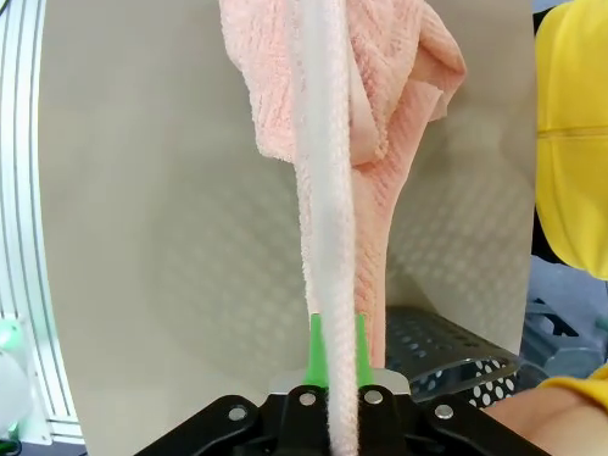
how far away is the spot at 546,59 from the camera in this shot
About 48.2cm
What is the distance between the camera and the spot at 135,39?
About 43.1cm
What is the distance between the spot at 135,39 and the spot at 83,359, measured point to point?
About 37.8cm
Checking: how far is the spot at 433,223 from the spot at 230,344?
About 27.2cm
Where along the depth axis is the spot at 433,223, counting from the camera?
About 49.4cm
